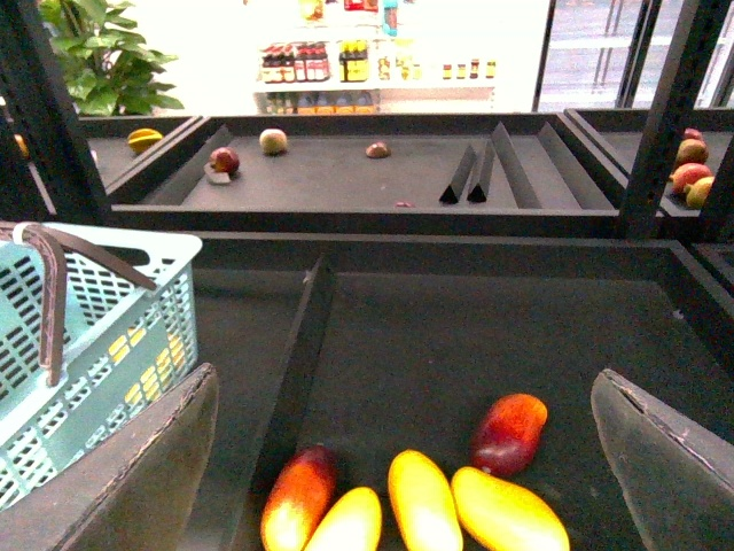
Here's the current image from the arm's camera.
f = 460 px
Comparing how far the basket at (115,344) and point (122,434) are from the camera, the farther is the basket at (115,344).
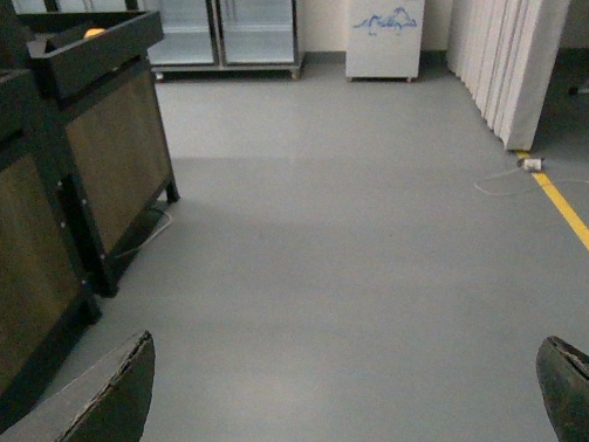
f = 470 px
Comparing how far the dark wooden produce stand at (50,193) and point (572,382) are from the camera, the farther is the dark wooden produce stand at (50,193).
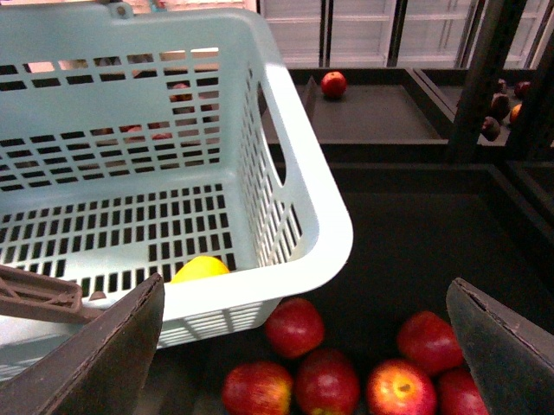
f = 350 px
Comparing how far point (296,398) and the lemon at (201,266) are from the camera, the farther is point (296,398).
